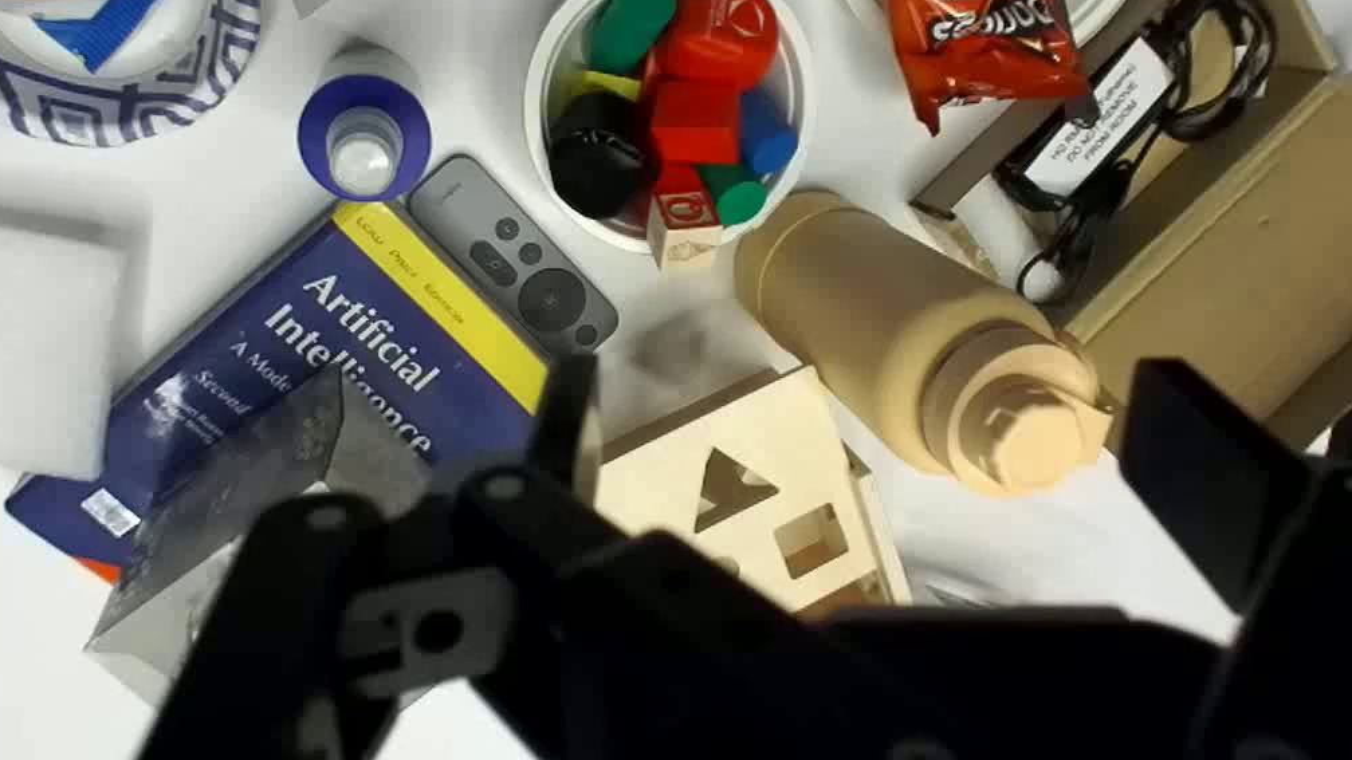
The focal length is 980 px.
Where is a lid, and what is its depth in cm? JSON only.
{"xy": [1017, 420], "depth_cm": 37.5}
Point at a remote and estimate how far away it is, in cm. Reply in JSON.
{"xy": [468, 215], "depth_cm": 54.1}
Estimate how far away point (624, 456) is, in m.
0.475
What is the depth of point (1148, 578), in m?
0.780
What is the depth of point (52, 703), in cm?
57.3
